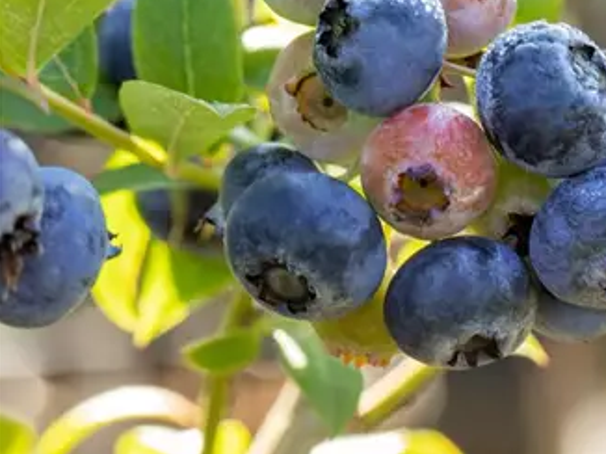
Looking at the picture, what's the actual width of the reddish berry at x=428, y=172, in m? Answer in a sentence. Width-wise, the reddish berry at x=428, y=172 comes in at 0.013 m.
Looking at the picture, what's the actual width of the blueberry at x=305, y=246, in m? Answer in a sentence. Width-wise, the blueberry at x=305, y=246 comes in at 0.015 m.
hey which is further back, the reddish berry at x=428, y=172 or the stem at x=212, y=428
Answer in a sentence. Of the pair the reddish berry at x=428, y=172 and the stem at x=212, y=428, the one farther out is the stem.
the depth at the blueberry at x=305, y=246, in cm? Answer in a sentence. From the lens, the blueberry at x=305, y=246 is about 22.0 cm away.
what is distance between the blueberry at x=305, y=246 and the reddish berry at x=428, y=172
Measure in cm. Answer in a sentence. The direct distance between the blueberry at x=305, y=246 and the reddish berry at x=428, y=172 works out to 1.3 cm.
